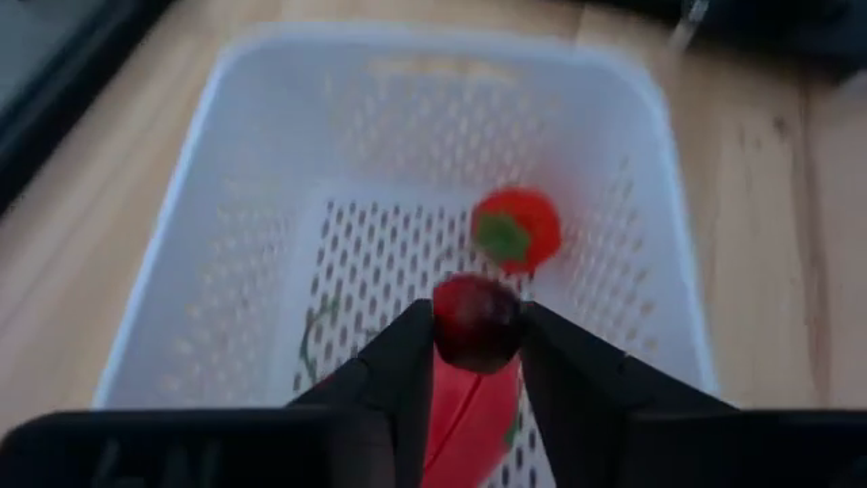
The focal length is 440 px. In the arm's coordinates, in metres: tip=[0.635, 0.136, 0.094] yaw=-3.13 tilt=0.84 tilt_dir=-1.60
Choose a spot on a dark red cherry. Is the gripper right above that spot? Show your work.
Dark red cherry: at (476, 321)
Going straight down, the gripper lands at: (477, 324)
Offset right in the picture ≈ -0.002 m
Offset up in the picture ≈ -0.003 m
Picture right, in the arm's axes = (cos(yaw), sin(yaw)) = (cos(-3.13), sin(-3.13)) = (-1.000, -0.012)
Picture up, in the arm's axes = (-sin(yaw), cos(yaw)) = (0.012, -1.000)
Move = offset right × picture right + offset up × picture up = -0.002 × (-1.000, -0.012) + (-0.003) × (0.012, -1.000) = (0.002, 0.003) m
New position = tip + move = (0.635, 0.136) + (0.002, 0.003) = (0.637, 0.139) m
Length of the move = √(0.002² + 0.003²) = 0.004 m
Lined up (within 0.02 m)? 0.004 < 0.02, so yes
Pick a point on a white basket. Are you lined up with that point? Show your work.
White basket: at (217, 258)
Going straight down, the gripper lands at: (477, 324)
Offset right in the picture ≈ -0.085 m
Offset up in the picture ≈ 0.033 m
Picture right, in the arm's axes = (cos(yaw), sin(yaw)) = (cos(-3.13), sin(-3.13)) = (-1.000, -0.012)
Picture up, in the arm's axes = (-sin(yaw), cos(yaw)) = (0.012, -1.000)
Move = offset right × picture right + offset up × picture up = -0.085 × (-1.000, -0.012) + 0.033 × (0.012, -1.000) = (0.085, -0.032) m
New position = tip + move = (0.635, 0.136) + (0.085, -0.032) = (0.720, 0.104) m
Length of the move = √(0.085² + (-0.032)²) = 0.091 m
Lined up (within 0.02 m)? 0.091 ≥ 0.02, so no
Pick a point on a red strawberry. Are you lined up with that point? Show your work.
Red strawberry: at (516, 227)
Going straight down, the gripper lands at: (477, 324)
Offset right in the picture ≈ 0.026 m
Offset up in the picture ≈ 0.061 m
Picture right, in the arm's axes = (cos(yaw), sin(yaw)) = (cos(-3.13), sin(-3.13)) = (-1.000, -0.012)
Picture up, in the arm's axes = (-sin(yaw), cos(yaw)) = (0.012, -1.000)
Move = offset right × picture right + offset up × picture up = 0.026 × (-1.000, -0.012) + 0.061 × (0.012, -1.000) = (-0.025, -0.061) m
New position = tip + move = (0.635, 0.136) + (-0.025, -0.061) = (0.610, 0.075) m
Length of the move = √((-0.025)² + (-0.061)²) = 0.066 m
Lined up (within 0.02 m)? 0.066 ≥ 0.02, so no
